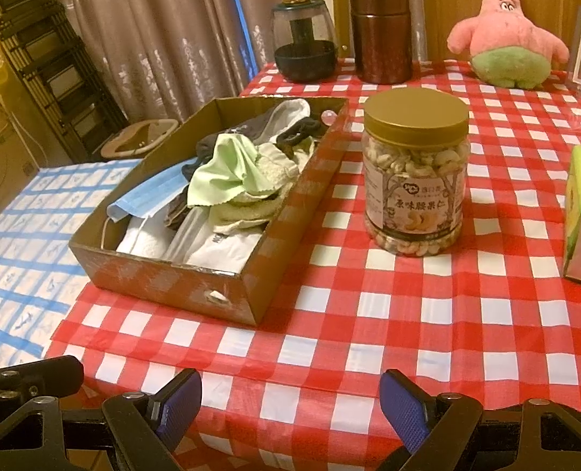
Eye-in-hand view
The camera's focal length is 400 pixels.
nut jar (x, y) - (413, 172)
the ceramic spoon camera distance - not in frame
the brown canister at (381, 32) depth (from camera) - 64.9 cm
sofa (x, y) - no sofa in view
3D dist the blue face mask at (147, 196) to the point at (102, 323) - 15.4 cm
